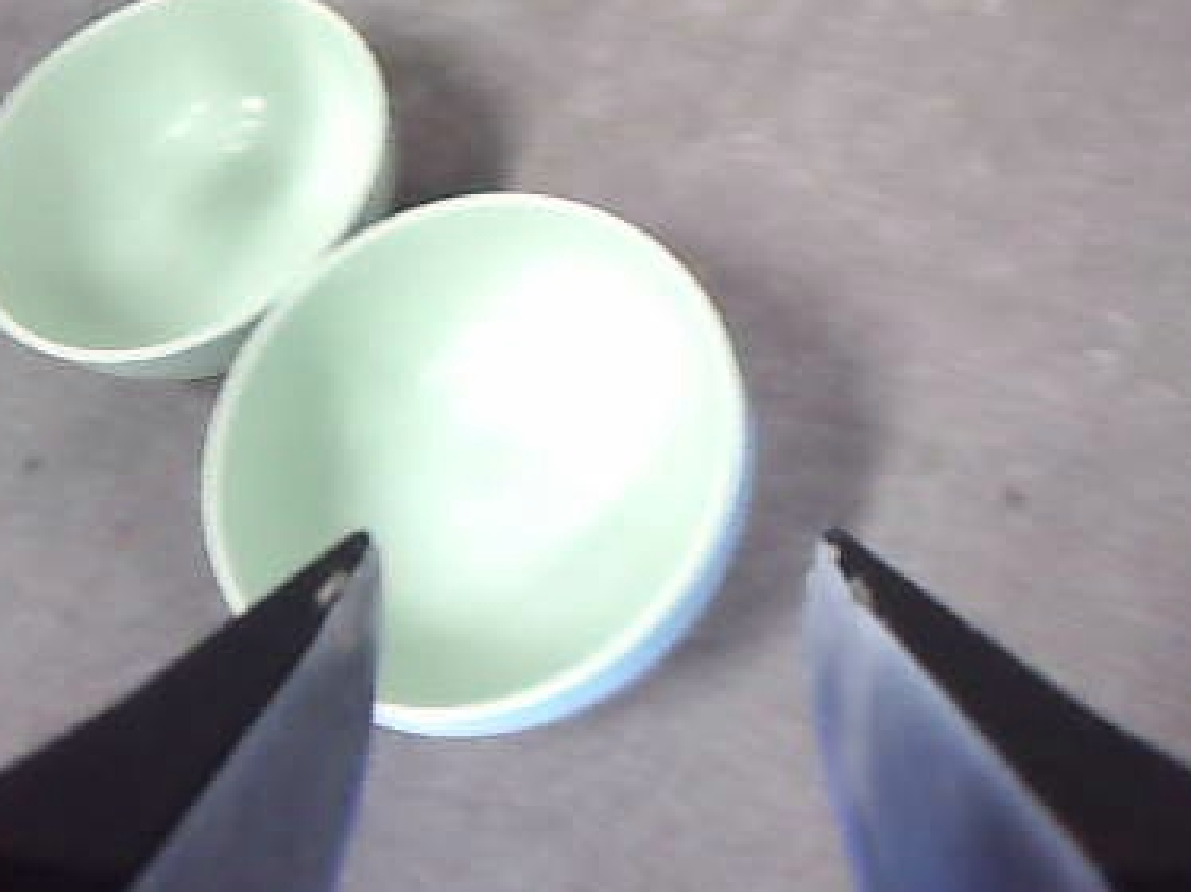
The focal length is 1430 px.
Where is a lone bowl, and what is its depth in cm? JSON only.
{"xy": [176, 170], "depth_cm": 49.8}
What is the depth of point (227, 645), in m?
0.10
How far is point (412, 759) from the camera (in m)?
0.39
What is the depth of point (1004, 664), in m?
0.10
